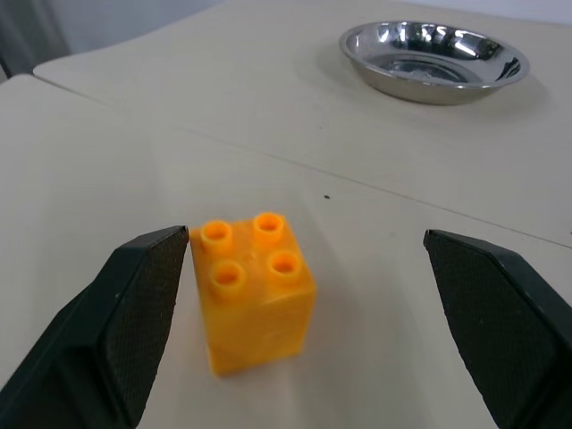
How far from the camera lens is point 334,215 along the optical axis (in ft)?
0.576

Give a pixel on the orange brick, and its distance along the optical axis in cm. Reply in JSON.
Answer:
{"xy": [255, 294], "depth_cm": 9.8}

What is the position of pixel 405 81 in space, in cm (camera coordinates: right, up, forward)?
(9.2, 10.4, 27.1)

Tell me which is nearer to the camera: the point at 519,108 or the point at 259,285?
the point at 259,285

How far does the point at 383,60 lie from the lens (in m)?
0.344

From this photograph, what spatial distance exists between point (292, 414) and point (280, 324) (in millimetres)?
28

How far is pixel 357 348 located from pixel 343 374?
0.010 meters

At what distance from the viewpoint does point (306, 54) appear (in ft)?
1.157

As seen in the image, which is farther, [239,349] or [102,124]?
[102,124]

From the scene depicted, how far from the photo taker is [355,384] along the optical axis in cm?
11.4

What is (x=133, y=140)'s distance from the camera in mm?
223

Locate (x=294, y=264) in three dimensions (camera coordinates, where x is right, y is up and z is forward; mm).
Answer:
(3, -14, 104)

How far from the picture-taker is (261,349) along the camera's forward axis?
0.375ft

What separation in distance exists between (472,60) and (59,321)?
39.0 centimetres

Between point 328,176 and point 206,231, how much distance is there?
0.105 meters

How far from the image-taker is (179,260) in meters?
0.096

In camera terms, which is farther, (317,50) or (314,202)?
(317,50)

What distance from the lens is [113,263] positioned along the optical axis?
7.1 centimetres
